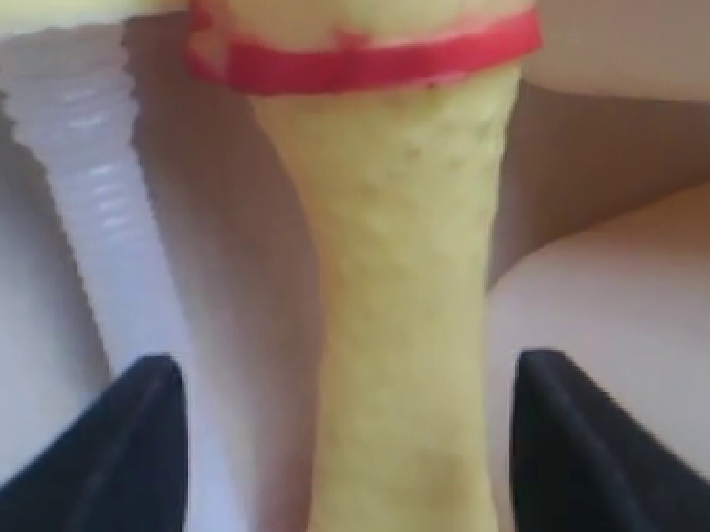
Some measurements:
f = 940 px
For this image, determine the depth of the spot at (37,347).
I'd say 6.0 in.
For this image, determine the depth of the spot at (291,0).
I'd say 4.2 in.
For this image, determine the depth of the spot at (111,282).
I'd say 5.4 in.
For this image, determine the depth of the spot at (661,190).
I'd say 9.5 in.
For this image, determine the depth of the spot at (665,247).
I'd say 7.4 in.
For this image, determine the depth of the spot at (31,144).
I'd say 4.9 in.
